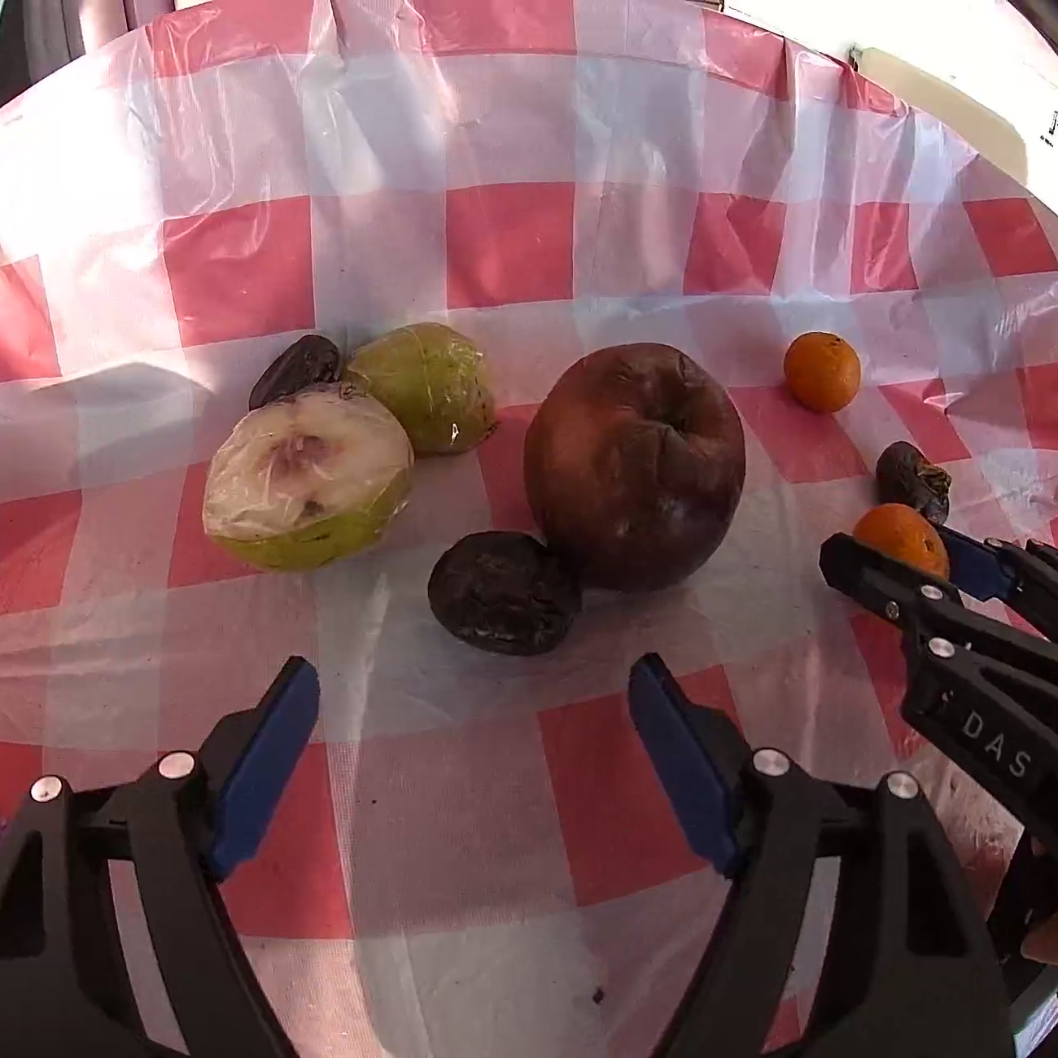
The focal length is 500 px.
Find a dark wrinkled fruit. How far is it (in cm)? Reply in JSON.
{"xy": [502, 592], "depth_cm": 11.9}
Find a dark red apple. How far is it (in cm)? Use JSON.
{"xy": [633, 449], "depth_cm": 10.8}
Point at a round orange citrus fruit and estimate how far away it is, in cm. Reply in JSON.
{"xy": [824, 369], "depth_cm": 17.0}
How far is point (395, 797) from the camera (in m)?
0.12
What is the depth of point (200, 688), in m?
0.13
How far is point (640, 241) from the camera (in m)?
0.18
